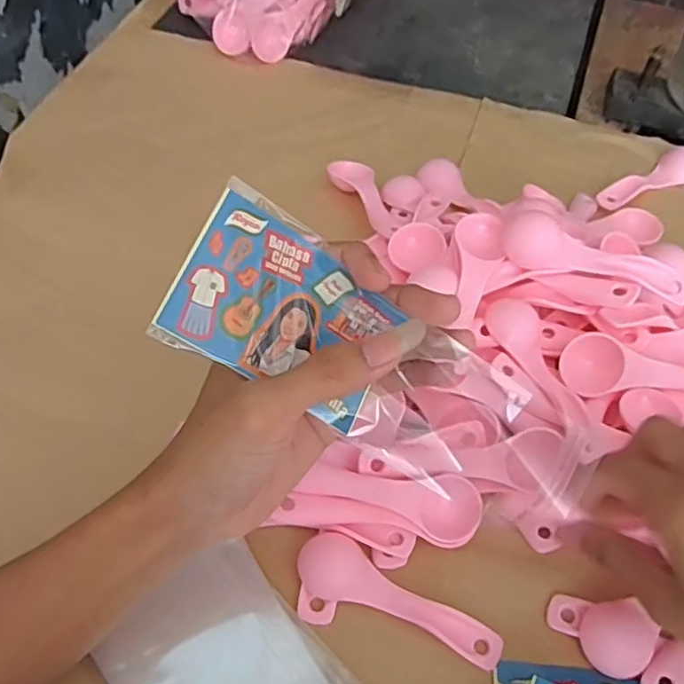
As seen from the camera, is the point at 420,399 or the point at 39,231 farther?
the point at 39,231

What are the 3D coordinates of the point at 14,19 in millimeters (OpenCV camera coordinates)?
(-532, -507, 1101)

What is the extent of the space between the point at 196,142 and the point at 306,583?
382mm

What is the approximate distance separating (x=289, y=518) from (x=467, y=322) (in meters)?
0.15

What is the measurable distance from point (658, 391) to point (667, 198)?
22.2 cm

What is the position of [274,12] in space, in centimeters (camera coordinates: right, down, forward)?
(-6.0, -28.2, 60.3)

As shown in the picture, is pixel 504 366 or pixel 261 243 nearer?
pixel 261 243

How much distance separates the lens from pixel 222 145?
21.47 inches

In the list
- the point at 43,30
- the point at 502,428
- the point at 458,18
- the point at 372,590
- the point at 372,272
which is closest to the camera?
the point at 372,272

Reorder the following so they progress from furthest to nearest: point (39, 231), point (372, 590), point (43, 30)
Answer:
point (43, 30)
point (39, 231)
point (372, 590)

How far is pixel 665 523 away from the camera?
0.23 meters

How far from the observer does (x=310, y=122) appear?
1.899ft

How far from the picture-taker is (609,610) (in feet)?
0.97

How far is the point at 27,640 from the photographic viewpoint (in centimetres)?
24.0

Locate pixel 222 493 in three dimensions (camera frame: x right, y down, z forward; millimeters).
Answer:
(-49, 63, 242)

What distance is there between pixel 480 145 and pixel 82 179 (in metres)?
0.32

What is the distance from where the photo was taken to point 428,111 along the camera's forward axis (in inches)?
23.17

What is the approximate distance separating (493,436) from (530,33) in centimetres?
50.5

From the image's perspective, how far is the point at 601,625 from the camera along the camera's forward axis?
0.959ft

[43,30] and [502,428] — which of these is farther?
[43,30]

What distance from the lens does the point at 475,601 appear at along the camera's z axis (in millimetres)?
312

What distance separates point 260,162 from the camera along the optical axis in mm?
539

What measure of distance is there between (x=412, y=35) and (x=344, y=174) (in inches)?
9.51
